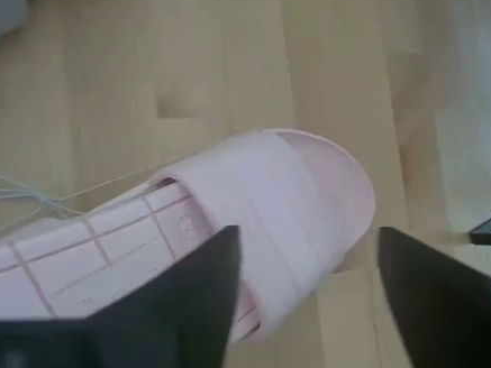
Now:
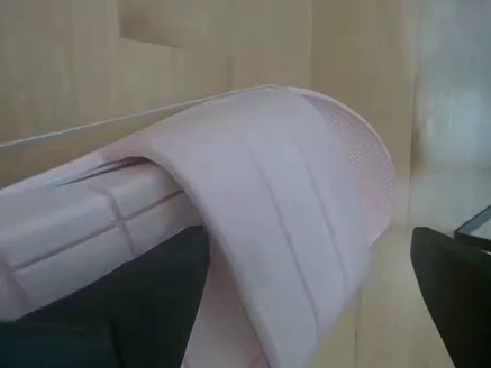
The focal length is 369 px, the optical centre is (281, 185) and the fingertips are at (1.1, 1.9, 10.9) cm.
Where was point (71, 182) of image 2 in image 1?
[134, 196]
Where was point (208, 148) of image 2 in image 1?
[207, 168]
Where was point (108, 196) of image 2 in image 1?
[145, 201]
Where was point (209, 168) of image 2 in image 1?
[209, 178]
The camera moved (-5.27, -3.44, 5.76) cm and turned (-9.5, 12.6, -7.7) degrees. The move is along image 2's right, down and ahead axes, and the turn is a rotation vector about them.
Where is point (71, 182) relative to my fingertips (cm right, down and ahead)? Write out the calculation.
Match in image 1: (134, 196)
Lens distortion: small
Without the rotation = (134, 196) rotated by (9.5, -12.6, 7.7) degrees = (30, 103)
Parallax in y = 103 - 182 = -79 px
Pixels from centre = 103 - 185 = -82 px
Depth = (focal length * move down - pixels from centre * move ahead) / parallax = (369 * (-3.44) - (-82) * 5.76) / (-79) = (-1269.36 - (-472.32)) / (-79) = -797.04 / (-79) = 10.1 cm
Right of the camera = (x - centre x) * depth / focal length = (71 - 281) * 10.1 / 369 = -5.7 cm
Down from the camera = (y - centre y) * depth / focal length = (182 - 185) * 10.1 / 369 = -0.1 cm
From the fingertips = (right, down, depth) - fingertips = (-5.7, -0.1, 10.1) - (1.1, 1.9, 10.9) = (-6.8, -2.0, -0.8) cm
Would the fingertips close on that exact spot? no
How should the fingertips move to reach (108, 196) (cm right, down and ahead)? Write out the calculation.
Match in image 1: (145, 201)
Lens distortion: small
Without the rotation = (145, 201) rotated by (9.5, -12.6, 7.7) degrees = (44, 111)
Parallax in y = 111 - 196 = -85 px
Pixels from centre = 111 - 185 = -74 px
Depth = (focal length * move down - pixels from centre * move ahead) / parallax = (369 * (-3.44) - (-74) * 5.76) / (-85) = (-1269.36 - (-426.24)) / (-85) = -843.12 / (-85) = 9.9 cm
Right of the camera = (x - centre x) * depth / focal length = (108 - 281) * 9.9 / 369 = -4.6 cm
Down from the camera = (y - centre y) * depth / focal length = (196 - 185) * 9.9 / 369 = 0.3 cm
From the fingertips = (right, down, depth) - fingertips = (-4.6, 0.3, 9.9) - (1.1, 1.9, 10.9) = (-5.7, -1.6, -1.0) cm
Would the fingertips close on that exact spot? no
